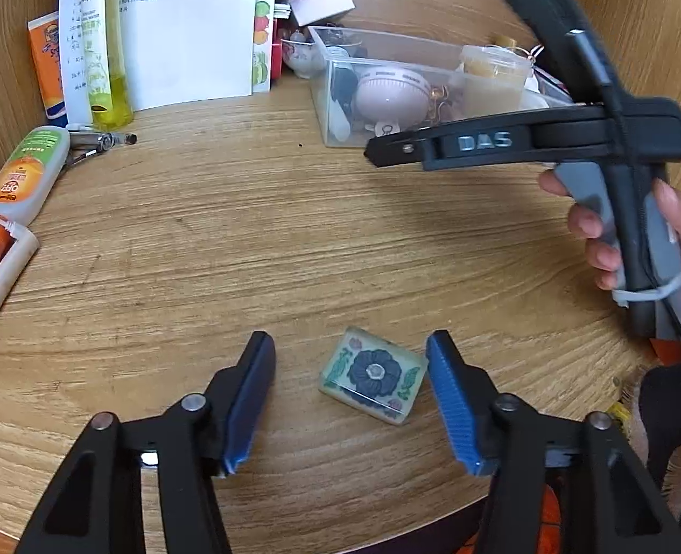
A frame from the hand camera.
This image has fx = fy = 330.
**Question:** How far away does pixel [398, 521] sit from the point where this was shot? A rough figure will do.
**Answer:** 9 centimetres

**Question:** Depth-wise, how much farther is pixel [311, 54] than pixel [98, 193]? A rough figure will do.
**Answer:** 12 centimetres

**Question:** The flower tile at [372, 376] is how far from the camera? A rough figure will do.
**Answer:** 12 centimetres

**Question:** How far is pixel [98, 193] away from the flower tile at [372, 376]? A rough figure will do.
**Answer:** 21 centimetres

